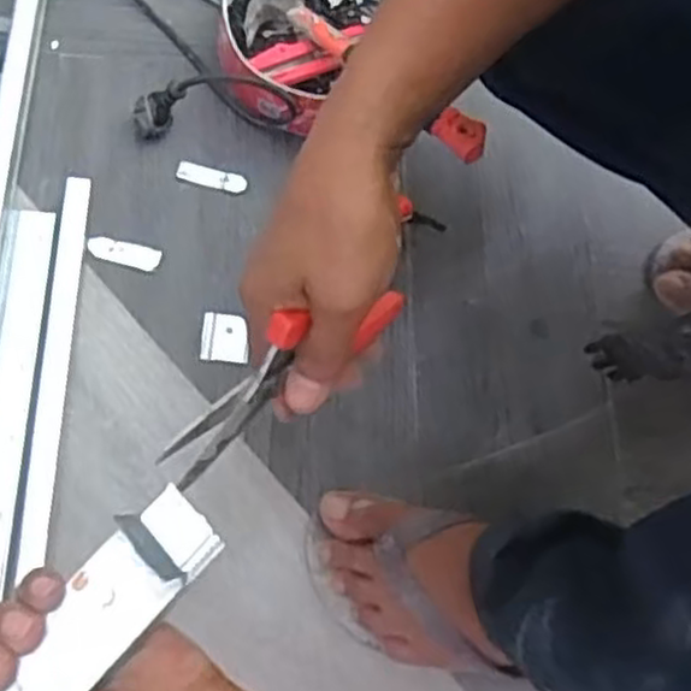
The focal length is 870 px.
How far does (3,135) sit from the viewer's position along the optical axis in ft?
2.15

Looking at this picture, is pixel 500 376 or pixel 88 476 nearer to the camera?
pixel 88 476

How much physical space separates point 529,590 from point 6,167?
469mm

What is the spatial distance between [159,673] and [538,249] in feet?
1.59

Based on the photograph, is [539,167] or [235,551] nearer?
[235,551]

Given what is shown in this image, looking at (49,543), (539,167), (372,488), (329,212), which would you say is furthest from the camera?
(539,167)

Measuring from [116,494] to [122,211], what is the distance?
216 millimetres

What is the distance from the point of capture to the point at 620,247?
2.506 feet

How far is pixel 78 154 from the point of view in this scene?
2.196 ft

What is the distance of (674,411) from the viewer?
72.2 cm

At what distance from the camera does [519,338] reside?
72.8cm

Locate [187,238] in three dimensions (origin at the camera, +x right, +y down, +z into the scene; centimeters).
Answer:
(-12.9, -8.8, 68.9)

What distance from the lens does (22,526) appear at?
24.10 inches

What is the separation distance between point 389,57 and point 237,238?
0.34m

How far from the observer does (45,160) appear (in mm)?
671

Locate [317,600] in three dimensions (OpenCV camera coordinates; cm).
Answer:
(-2.6, 17.3, 66.7)

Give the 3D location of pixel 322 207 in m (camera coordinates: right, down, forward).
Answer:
(-0.012, -0.065, 0.397)

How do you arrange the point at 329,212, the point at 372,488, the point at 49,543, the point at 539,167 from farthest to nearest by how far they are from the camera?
the point at 539,167 → the point at 372,488 → the point at 49,543 → the point at 329,212

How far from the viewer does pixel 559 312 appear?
0.74 metres

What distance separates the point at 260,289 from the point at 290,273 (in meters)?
0.02

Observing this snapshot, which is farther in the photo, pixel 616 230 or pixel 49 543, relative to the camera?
pixel 616 230

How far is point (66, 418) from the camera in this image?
2.111 ft

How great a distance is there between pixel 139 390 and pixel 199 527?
265 mm
